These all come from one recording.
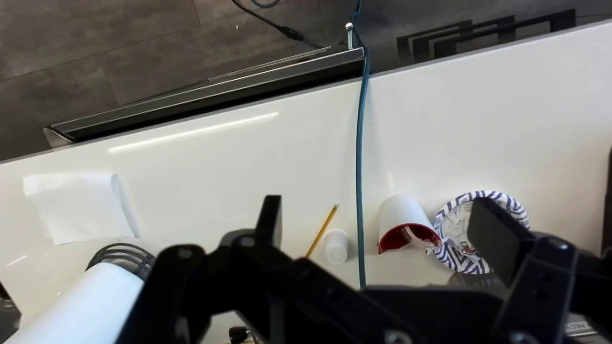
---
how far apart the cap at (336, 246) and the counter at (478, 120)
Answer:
~29.5 centimetres
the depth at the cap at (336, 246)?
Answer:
~58.1 centimetres
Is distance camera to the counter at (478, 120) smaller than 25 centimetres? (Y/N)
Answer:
N
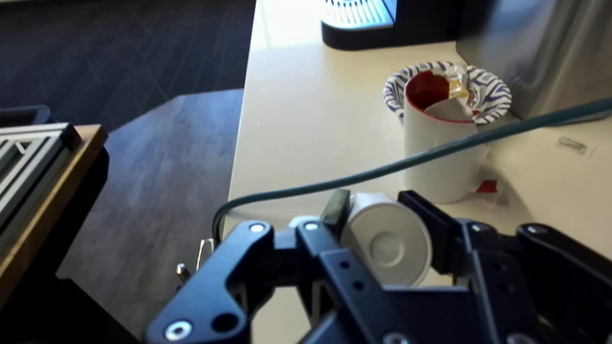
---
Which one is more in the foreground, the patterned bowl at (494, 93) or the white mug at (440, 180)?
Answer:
the white mug
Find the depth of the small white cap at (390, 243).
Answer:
~13.9 centimetres
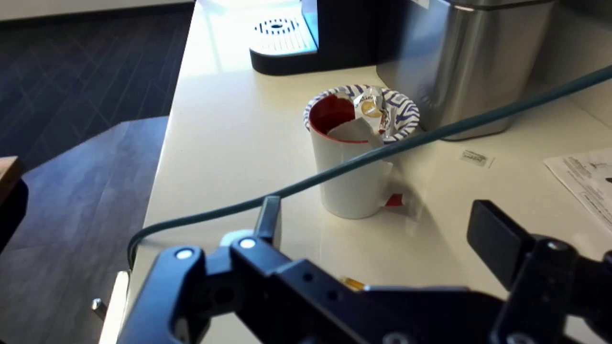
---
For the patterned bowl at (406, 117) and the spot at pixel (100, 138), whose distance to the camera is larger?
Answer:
the spot at pixel (100, 138)
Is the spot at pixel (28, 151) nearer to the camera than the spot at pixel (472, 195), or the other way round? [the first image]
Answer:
the spot at pixel (472, 195)
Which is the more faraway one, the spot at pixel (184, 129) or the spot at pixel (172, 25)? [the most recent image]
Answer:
the spot at pixel (172, 25)
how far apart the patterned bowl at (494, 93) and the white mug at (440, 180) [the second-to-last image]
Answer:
~17.5 centimetres
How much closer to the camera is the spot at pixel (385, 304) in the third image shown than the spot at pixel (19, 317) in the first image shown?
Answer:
78.3 centimetres
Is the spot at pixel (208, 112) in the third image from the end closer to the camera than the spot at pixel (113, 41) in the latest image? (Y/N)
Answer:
Y
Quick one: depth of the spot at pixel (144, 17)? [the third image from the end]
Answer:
~137.7 centimetres
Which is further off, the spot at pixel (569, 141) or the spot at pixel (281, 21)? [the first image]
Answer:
the spot at pixel (281, 21)
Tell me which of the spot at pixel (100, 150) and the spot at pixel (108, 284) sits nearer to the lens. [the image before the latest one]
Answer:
the spot at pixel (100, 150)
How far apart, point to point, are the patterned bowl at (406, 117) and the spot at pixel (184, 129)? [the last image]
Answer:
~31.6 centimetres
